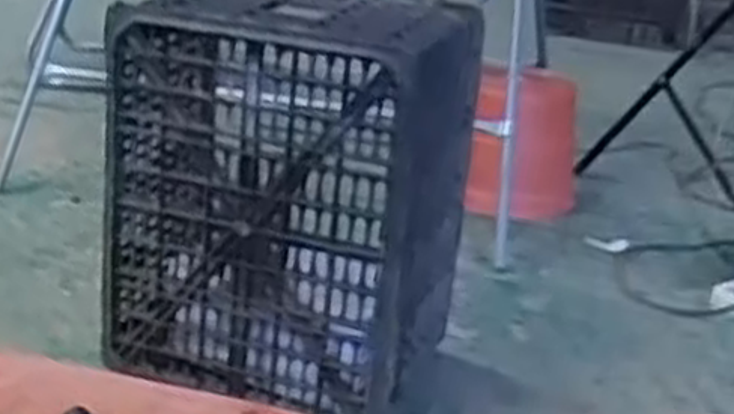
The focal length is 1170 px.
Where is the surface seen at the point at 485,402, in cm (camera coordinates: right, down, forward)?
(16.3, 27.1, 162.2)

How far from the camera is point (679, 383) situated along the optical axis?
1776 millimetres

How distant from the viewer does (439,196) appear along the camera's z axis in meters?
1.516

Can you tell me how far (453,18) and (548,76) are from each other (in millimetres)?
1078

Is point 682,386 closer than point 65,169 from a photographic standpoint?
Yes

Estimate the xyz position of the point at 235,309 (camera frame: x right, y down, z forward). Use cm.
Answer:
(-16.9, 13.1, 149.0)

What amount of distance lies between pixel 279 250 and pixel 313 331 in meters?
0.113

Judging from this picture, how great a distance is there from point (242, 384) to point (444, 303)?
32.6 cm

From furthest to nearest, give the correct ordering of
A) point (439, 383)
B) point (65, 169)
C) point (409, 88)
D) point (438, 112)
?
point (65, 169), point (439, 383), point (438, 112), point (409, 88)

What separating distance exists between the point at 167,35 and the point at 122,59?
0.068 metres

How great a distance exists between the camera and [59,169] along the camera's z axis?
240.6 centimetres

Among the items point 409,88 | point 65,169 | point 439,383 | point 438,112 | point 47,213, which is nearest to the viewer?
point 409,88

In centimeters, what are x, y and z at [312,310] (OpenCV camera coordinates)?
(-6.8, 12.9, 144.9)

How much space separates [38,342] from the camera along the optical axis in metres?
1.679

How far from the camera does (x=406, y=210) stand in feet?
4.471

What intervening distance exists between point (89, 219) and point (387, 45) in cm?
98.0

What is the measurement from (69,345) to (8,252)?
1.281ft

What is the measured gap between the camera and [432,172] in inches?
57.73

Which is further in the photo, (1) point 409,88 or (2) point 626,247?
(2) point 626,247

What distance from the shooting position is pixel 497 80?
2.426 metres

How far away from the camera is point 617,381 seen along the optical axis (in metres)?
1.755

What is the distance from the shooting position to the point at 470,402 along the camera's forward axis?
1.617 metres

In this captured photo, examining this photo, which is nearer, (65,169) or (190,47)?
(190,47)
